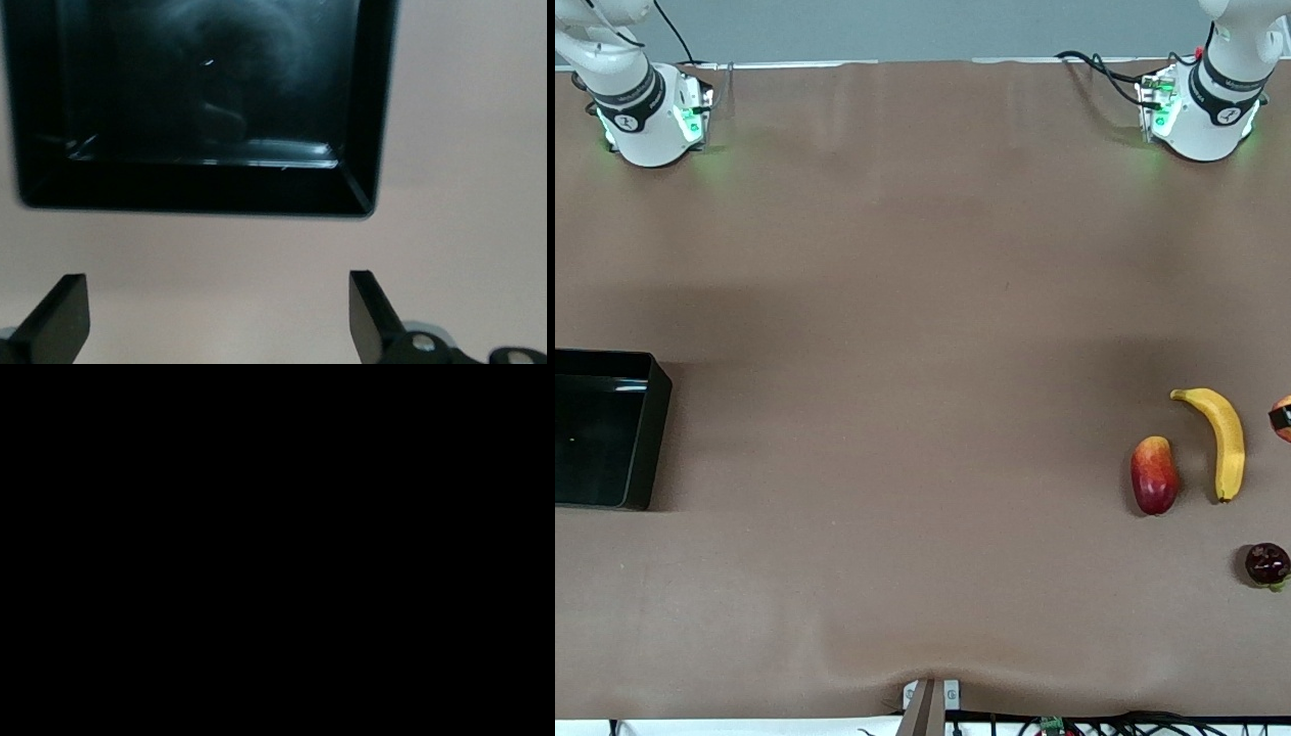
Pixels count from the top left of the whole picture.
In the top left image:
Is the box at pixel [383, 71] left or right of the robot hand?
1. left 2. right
2
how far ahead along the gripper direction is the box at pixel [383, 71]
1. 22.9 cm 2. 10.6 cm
1
